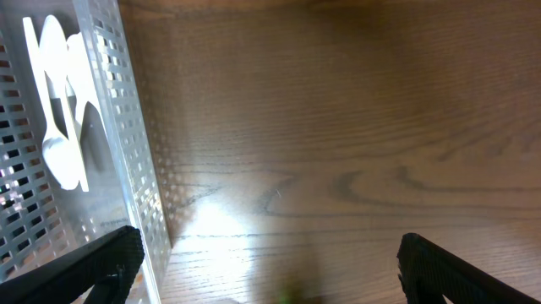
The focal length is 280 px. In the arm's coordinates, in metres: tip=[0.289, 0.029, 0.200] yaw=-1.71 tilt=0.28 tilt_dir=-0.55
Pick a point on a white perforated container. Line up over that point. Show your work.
White perforated container: pixel (55, 219)
Spot straight below the gripper: (246, 150)
Gap right in the picture ≈ -0.201 m
Gap up in the picture ≈ -0.070 m
Picture right, in the arm's axes = (cos(yaw), sin(yaw)) = (cos(-1.71), sin(-1.71)) = (-0.139, -0.990)
Picture up, in the arm's axes = (-sin(yaw), cos(yaw)) = (0.990, -0.139)
Move = gap right * picture right + gap up * picture up = -0.201 * (-0.139, -0.990) + (-0.070) * (0.990, -0.139) = (-0.041, 0.209) m
Goal = tip + move = (0.289, 0.029) + (-0.041, 0.209) = (0.248, 0.238) m
Length of the move = sqrt((-0.041)^2 + 0.209^2) = 0.213 m
Lined up to begin with (within 0.02 m)? 0.213 >= 0.02, so no
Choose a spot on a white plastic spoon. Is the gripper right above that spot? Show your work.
White plastic spoon: pixel (57, 151)
Spot straight below the gripper: (246, 150)
Gap right in the picture ≈ -0.188 m
Gap up in the picture ≈ 0.003 m
Picture right, in the arm's axes = (cos(yaw), sin(yaw)) = (cos(-1.71), sin(-1.71)) = (-0.139, -0.990)
Picture up, in the arm's axes = (-sin(yaw), cos(yaw)) = (0.990, -0.139)
Move = gap right * picture right + gap up * picture up = -0.188 * (-0.139, -0.990) + 0.003 * (0.990, -0.139) = (0.029, 0.186) m
Goal = tip + move = (0.289, 0.029) + (0.029, 0.186) = (0.318, 0.215) m
Length of the move = sqrt(0.029^2 + 0.186^2) = 0.188 m
Lined up (within 0.02 m)? 0.188 >= 0.02, so no
